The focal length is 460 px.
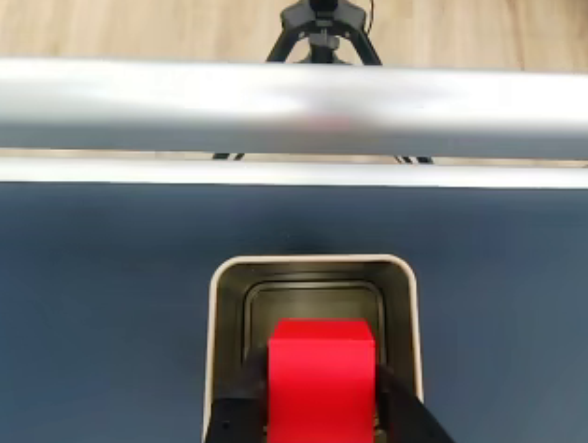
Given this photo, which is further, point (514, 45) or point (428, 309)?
point (514, 45)

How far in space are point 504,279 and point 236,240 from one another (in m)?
0.159

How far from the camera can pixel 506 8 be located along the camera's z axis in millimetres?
1018

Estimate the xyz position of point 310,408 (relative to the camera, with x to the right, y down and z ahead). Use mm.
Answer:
(5, 57, 138)

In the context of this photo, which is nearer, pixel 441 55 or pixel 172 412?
pixel 172 412

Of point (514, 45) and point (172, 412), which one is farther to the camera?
point (514, 45)

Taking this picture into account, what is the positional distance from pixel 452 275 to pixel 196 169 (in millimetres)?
164

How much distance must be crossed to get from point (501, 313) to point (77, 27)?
1.082m

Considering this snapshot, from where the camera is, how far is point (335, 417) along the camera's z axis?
13.8 cm

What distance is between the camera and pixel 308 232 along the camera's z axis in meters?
0.270

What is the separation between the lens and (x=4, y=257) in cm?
27.8

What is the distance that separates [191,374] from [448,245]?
0.538 feet

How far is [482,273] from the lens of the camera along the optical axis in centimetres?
25.9

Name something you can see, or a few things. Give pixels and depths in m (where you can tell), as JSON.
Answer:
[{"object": "container", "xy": [314, 277]}, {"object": "red cube", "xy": [322, 382], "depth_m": 0.137}]

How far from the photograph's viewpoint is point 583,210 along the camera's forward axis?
26.0 centimetres

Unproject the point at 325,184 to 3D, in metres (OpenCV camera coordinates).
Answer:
(0.020, -0.022, 0.274)

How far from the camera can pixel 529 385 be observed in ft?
0.813

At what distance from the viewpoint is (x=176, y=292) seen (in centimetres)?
26.8
